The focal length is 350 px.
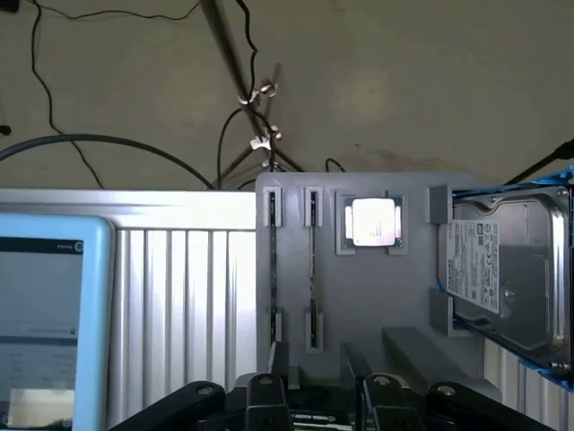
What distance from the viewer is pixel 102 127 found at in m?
1.19

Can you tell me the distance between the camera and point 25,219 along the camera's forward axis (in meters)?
0.30

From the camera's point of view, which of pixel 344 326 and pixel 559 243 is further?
pixel 344 326

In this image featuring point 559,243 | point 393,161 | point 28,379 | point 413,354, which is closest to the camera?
point 559,243

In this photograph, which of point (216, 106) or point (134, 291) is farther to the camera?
point (216, 106)

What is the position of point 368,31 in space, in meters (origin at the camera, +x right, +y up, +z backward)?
(0.279, 0.640, -1.195)

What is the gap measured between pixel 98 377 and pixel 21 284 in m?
0.10

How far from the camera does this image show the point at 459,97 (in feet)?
3.90

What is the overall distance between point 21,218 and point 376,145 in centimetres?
106.1

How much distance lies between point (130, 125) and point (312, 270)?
108.8 cm

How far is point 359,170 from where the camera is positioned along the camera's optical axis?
3.872 ft

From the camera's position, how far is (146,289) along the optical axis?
1.095 feet

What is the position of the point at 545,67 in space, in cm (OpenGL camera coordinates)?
(88.6, 51.8, -119.2)

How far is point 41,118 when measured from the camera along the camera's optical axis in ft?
3.89

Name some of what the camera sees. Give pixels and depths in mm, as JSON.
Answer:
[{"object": "ram", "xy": [311, 265], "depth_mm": 324}, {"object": "hard drive", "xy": [503, 269], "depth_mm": 225}, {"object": "beige floor", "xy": [404, 81], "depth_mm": 1192}, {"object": "grey holder", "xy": [359, 296], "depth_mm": 328}, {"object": "silver processor", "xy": [371, 222], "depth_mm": 314}]

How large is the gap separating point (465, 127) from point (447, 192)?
1052mm

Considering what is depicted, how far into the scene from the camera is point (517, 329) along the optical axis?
211mm

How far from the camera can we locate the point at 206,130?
1.19m
